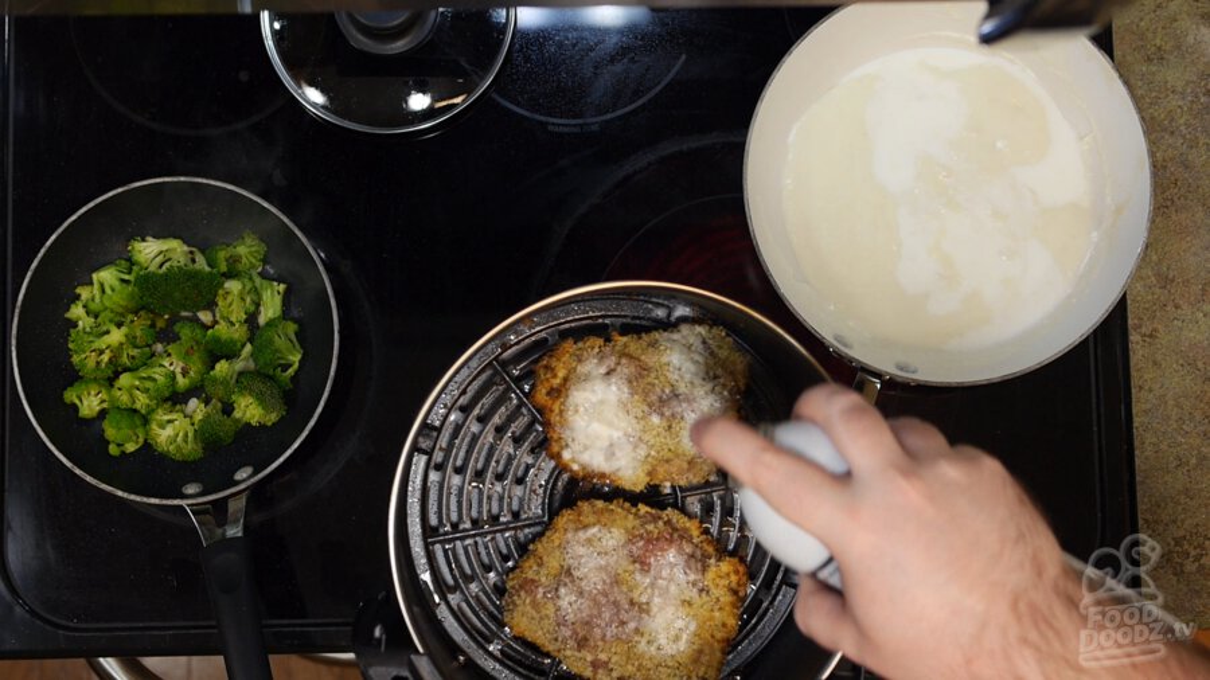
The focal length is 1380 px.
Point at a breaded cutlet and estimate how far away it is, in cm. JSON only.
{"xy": [639, 402], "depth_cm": 82.9}
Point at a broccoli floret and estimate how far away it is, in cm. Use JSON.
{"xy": [178, 289], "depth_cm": 84.1}
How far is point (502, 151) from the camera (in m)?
0.901
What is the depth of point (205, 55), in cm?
90.4
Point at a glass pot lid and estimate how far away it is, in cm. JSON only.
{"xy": [387, 62], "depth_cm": 89.5}
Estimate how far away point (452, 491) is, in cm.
84.7
